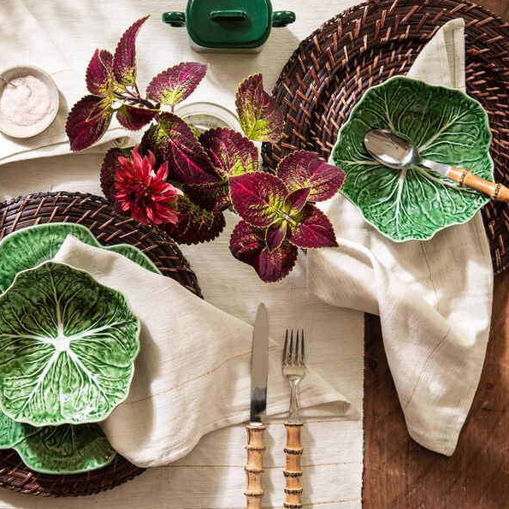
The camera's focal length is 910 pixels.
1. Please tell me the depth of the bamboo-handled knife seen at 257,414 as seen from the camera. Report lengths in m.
about 1.024 m
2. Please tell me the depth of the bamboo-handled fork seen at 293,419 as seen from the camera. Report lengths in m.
about 1.032 m
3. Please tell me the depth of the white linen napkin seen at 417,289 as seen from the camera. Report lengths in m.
about 1.018 m
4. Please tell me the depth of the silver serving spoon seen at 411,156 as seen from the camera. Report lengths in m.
about 0.995 m
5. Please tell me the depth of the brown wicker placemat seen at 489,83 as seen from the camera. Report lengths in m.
about 1.027 m
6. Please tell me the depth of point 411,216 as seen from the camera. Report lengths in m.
about 1.007 m
